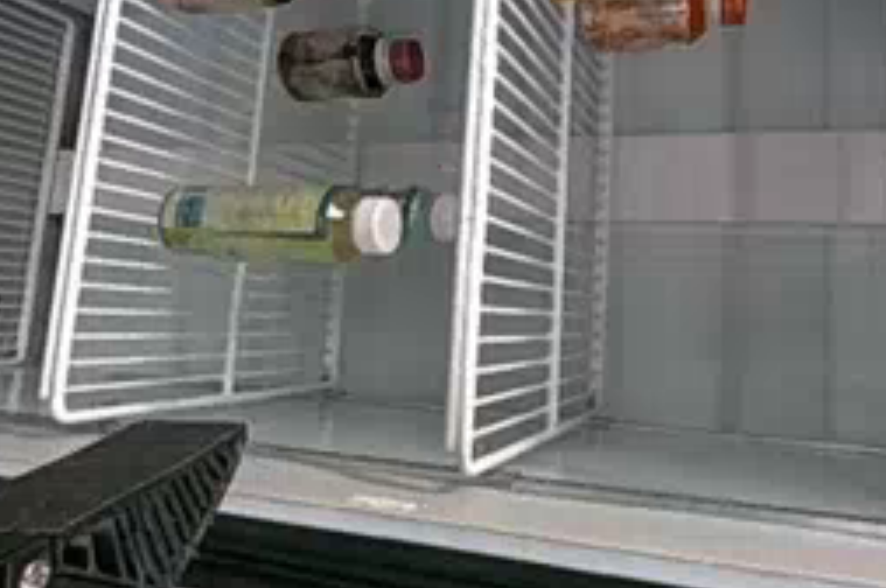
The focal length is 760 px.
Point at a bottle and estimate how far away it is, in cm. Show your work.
Location: (313, 225)
Endpoints: (280, 190), (280, 257)
Size in the image = 257 - 190 = 67 px
Actual size ≈ 4.7 cm
Distance = focal length · actual size / size in the image = 760 · 4.7 / 67 = 53.3 cm
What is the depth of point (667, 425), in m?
0.693
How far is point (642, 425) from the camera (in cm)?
68.2
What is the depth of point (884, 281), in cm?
66.5
